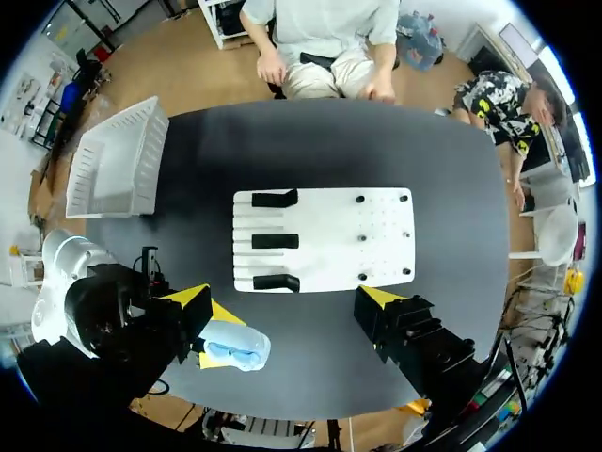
Looking at this photo, is the surface at (160, 134) farther from the camera than the surface at (445, 293)?
A. Yes
B. No
A. Yes

What's the distance to the surface at (135, 119) from the camera position?
A. 12.4 inches
B. 45.5 inches
C. 23.8 inches
D. 6.5 inches
A. 12.4 inches

What's the range from the camera to the surface at (288, 342)?
A. 23.8 inches
B. 11.3 inches
B. 11.3 inches

Out of the surface at (435, 195) and the surface at (248, 72), which is closer in?
A. the surface at (248, 72)
B. the surface at (435, 195)
B. the surface at (435, 195)

What's the depth of the surface at (215, 125) in this frame?
A. 7.9 inches
B. 13.4 inches
B. 13.4 inches

What is the direct line distance between the surface at (435, 195) and the surface at (248, 72)?
A. 38.3 inches
B. 15.5 inches
C. 60.3 inches
D. 24.4 inches
C. 60.3 inches

How far apart, point to point, are the surface at (160, 134) and the surface at (215, 125)?
A. 3.4 inches
B. 7.3 inches
C. 5.0 inches
C. 5.0 inches

